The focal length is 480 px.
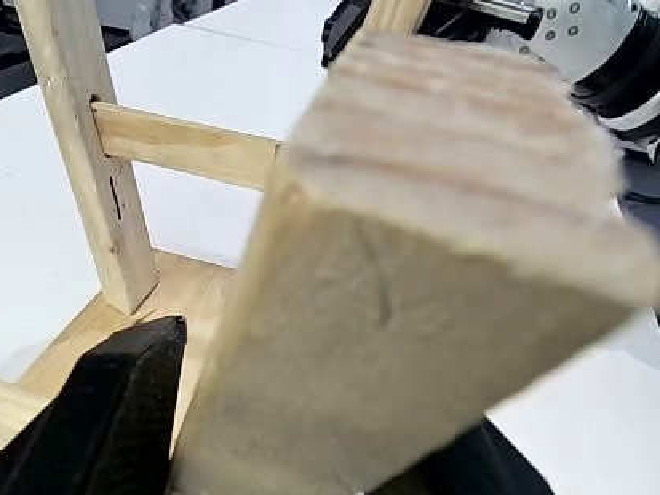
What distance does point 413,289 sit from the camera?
0.183 feet

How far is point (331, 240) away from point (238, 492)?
1.75 inches

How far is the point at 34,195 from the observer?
0.413 m

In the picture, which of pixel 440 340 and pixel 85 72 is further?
pixel 85 72

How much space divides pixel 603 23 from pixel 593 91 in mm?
42

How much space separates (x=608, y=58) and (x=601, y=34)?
0.055ft

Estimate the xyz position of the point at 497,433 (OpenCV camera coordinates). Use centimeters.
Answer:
(2.1, 2.4, 6.3)

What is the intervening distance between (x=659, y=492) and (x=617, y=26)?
283 mm

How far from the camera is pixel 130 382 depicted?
0.059 meters

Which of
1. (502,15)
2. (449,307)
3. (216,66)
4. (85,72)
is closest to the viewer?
(449,307)

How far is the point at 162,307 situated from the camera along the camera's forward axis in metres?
0.320

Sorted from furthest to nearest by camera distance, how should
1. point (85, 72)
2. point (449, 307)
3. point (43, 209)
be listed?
point (43, 209), point (85, 72), point (449, 307)

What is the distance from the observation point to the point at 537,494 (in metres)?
0.060

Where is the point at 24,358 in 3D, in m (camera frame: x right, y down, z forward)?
(-0.188, 0.068, 0.277)

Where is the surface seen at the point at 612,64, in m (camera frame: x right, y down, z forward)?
(0.180, -0.116, 0.347)

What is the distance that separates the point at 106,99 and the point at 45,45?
38mm

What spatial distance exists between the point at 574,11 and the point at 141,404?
1.174 ft

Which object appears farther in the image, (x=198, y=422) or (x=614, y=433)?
(x=614, y=433)

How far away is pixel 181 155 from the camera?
0.244m

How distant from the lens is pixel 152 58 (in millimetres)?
720

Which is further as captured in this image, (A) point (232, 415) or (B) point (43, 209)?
(B) point (43, 209)

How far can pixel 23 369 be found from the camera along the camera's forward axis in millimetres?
270

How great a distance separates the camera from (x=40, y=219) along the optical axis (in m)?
0.388
